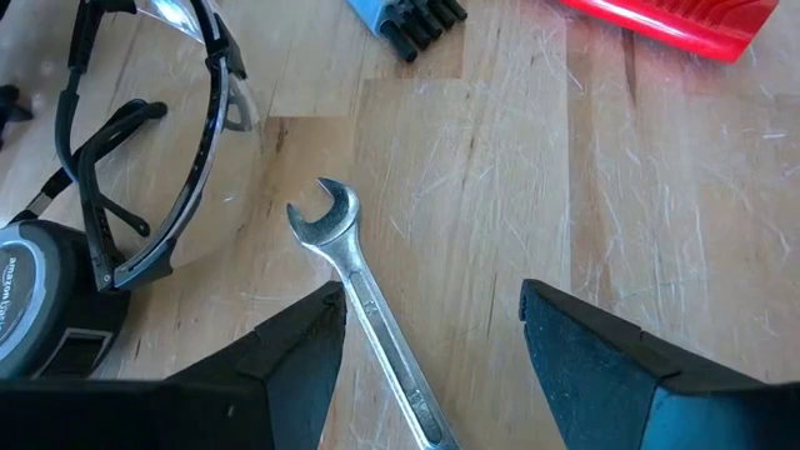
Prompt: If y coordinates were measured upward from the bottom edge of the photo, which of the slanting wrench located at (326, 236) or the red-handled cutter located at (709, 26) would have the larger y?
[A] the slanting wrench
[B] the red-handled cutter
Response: [B]

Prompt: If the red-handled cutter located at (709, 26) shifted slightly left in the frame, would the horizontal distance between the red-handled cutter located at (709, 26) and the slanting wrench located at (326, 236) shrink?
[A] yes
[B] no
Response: [A]

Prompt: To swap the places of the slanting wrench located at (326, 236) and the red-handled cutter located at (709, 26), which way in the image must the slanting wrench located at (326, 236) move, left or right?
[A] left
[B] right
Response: [B]

